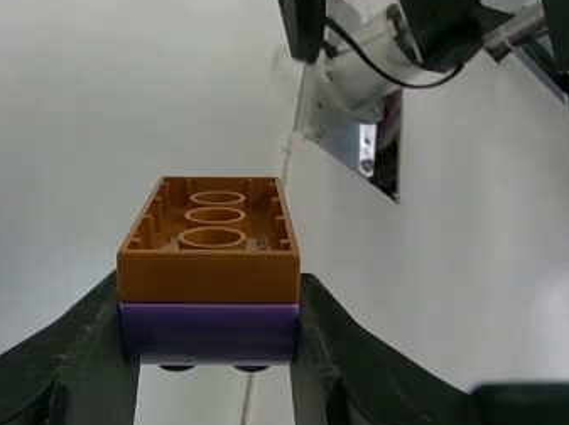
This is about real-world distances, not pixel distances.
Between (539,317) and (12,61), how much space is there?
0.59 meters

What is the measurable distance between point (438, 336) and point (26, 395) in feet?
1.76

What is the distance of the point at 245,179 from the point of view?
0.556ft

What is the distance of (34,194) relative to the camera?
369 mm

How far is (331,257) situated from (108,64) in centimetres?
22.2

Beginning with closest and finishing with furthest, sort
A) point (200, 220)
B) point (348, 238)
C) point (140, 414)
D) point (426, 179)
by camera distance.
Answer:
1. point (200, 220)
2. point (140, 414)
3. point (348, 238)
4. point (426, 179)

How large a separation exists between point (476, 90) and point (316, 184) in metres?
0.38

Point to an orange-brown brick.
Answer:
(208,236)

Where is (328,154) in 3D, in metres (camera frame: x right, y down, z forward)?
(0.037, -0.050, 0.571)

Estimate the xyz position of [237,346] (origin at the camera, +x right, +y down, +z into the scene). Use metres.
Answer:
(-0.009, 0.024, 0.120)

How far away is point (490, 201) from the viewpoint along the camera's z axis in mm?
747

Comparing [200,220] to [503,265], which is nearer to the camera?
[200,220]

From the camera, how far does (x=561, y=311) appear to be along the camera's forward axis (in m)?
0.77

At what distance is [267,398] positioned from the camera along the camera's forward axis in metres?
0.43

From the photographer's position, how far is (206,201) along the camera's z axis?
0.533 feet

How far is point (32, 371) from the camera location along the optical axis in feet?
0.29

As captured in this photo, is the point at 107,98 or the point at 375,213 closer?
the point at 107,98

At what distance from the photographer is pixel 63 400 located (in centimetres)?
8.3
